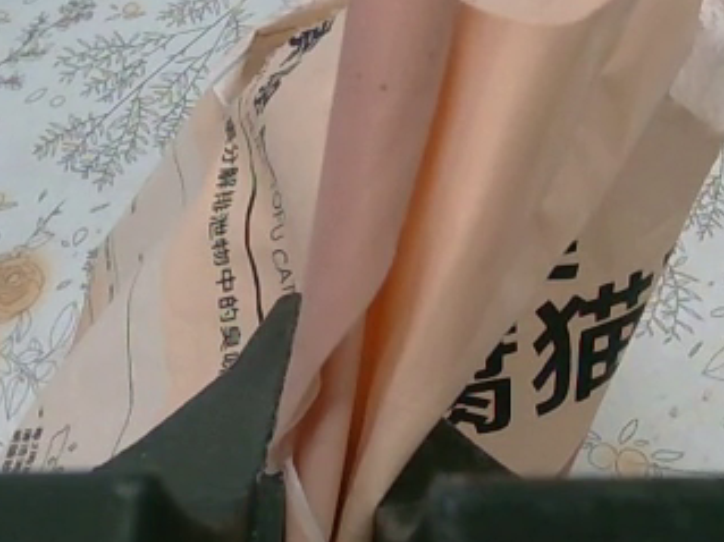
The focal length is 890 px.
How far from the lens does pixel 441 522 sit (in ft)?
0.13

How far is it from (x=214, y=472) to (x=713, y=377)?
28.3 centimetres

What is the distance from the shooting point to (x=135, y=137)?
38.3cm

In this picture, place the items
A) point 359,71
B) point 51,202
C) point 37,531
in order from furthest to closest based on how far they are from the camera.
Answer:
point 51,202 → point 359,71 → point 37,531

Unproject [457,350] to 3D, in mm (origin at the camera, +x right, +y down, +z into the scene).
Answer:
(9, 7, 82)

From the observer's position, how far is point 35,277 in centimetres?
35.1

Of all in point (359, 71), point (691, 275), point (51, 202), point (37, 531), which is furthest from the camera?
point (51, 202)

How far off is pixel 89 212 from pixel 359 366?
0.30m

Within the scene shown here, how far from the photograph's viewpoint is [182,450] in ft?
0.28

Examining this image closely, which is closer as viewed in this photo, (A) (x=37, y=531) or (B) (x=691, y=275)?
(A) (x=37, y=531)

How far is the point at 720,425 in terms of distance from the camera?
0.32 m

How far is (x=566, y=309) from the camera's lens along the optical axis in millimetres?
164

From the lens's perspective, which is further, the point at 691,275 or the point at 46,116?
the point at 46,116

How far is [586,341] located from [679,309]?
0.18 m

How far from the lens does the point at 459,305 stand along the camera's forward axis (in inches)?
3.11

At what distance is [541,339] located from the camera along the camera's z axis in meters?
0.17

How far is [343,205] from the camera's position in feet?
0.25

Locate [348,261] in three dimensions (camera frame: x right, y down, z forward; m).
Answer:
(-0.001, -0.001, 0.078)

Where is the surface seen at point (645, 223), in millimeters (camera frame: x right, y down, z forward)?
(50, -9, 160)

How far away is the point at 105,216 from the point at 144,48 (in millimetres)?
92
